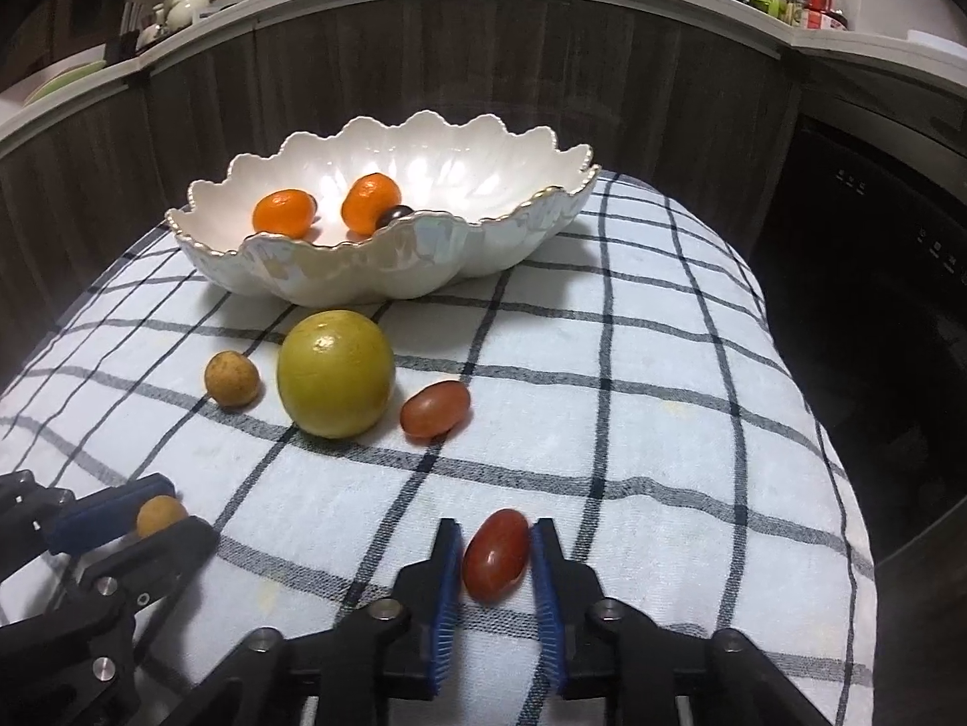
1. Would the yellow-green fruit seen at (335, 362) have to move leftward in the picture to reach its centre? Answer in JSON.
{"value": "no"}
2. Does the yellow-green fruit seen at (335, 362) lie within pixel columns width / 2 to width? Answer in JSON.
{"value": "no"}
